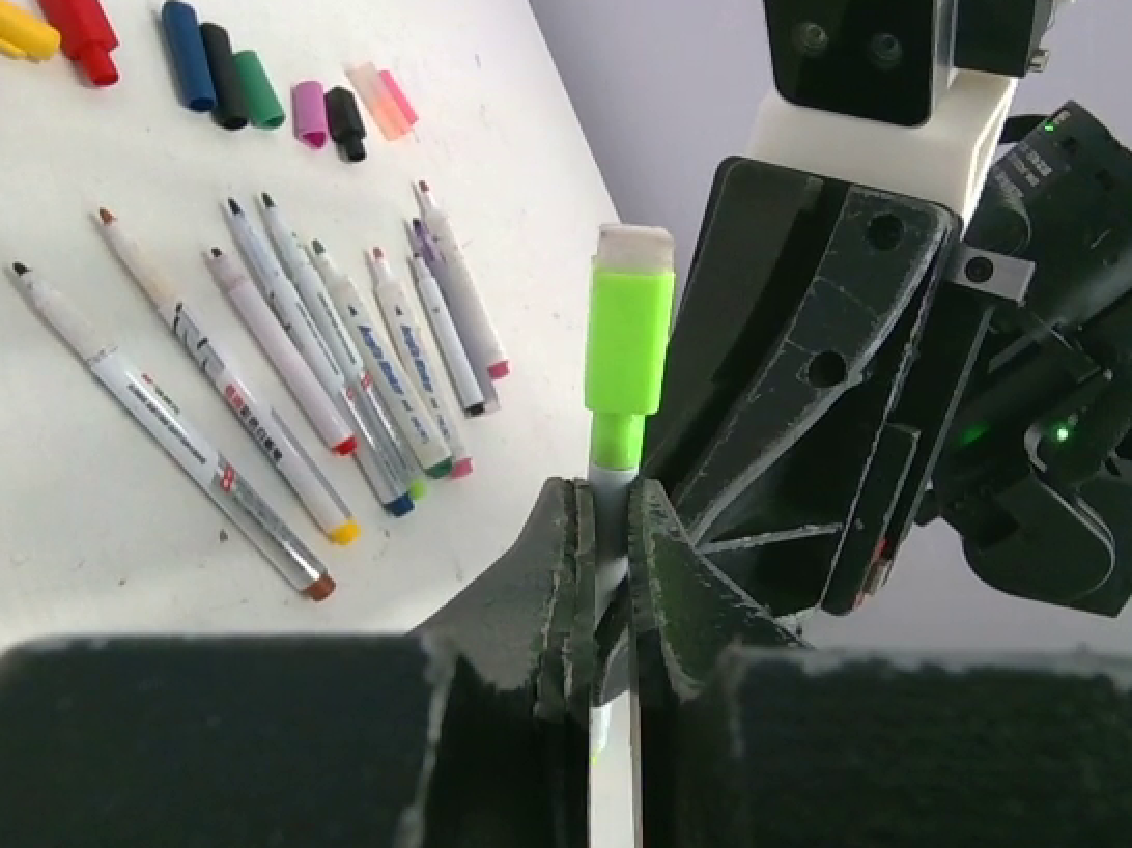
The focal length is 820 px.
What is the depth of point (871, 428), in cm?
18.4
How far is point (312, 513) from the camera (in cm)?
28.2
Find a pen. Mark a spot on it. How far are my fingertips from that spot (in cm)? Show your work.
Where the fingertips would meet: at (615, 498), depth ≈ 14.9 cm
Pen: at (123, 380), depth ≈ 23.2 cm
Forward = object depth − fingertip depth = 23.2 − 14.9 = 8.3 cm
Right of the fingertips ≈ -14.1 cm
Down from the fingertips ≈ -2.4 cm
Total distance = √(forward² + right² + down²) = √(8.3² + (-14.1)² + (-2.4)²) = 16.5 cm
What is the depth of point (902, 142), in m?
0.19
